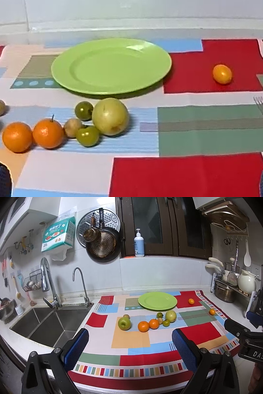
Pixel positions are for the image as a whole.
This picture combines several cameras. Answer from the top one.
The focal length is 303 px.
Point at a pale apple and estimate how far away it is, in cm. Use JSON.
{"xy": [110, 116], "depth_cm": 38.0}
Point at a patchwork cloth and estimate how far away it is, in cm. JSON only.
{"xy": [180, 192], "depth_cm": 31.1}
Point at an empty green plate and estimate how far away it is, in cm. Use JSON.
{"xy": [112, 65], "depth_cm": 57.0}
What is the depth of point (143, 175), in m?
0.335
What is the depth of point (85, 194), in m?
0.312
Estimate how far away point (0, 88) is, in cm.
52.0
